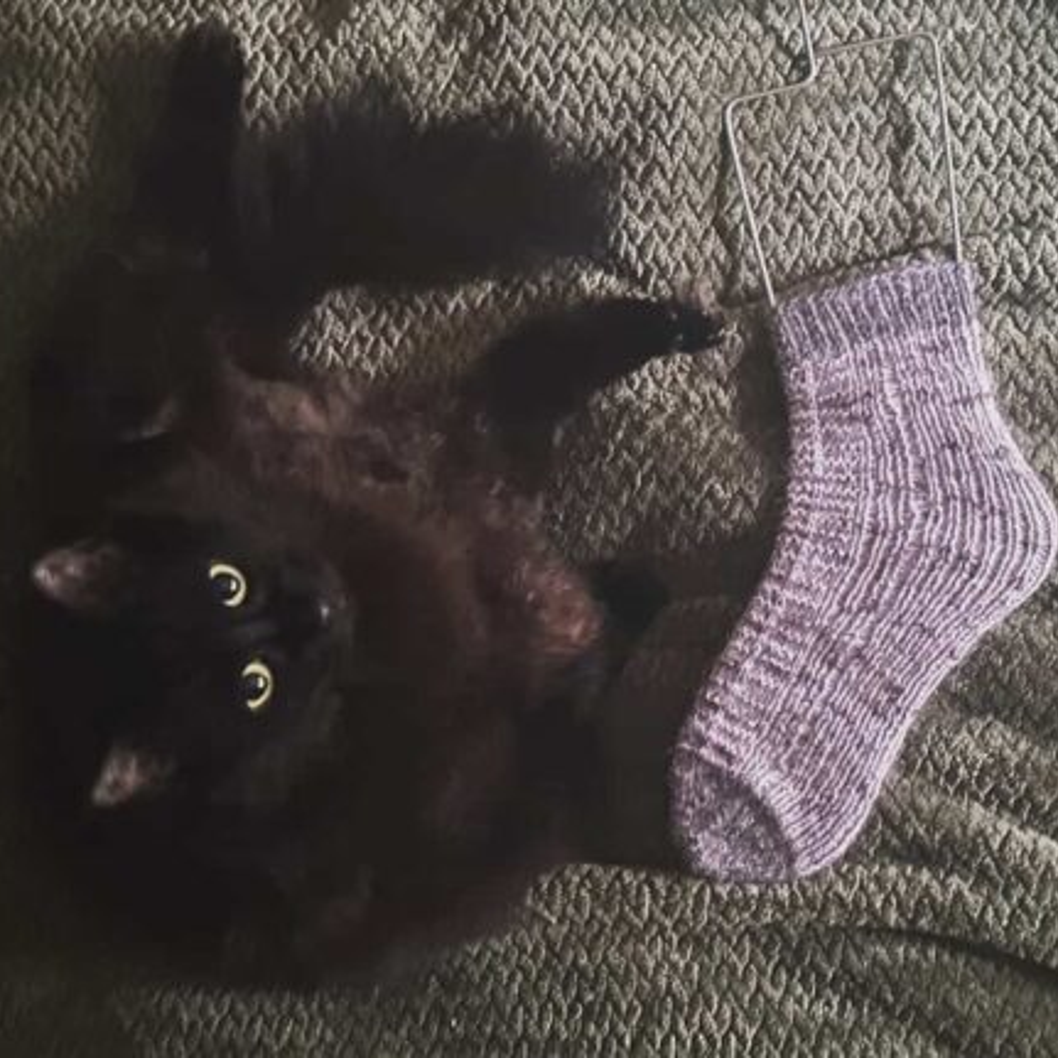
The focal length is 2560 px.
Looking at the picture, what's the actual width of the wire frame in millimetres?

Approx. 98 mm.

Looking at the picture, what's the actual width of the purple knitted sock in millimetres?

Approx. 95 mm.

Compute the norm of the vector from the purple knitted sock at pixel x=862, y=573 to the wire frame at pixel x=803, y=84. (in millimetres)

Approx. 203 mm.

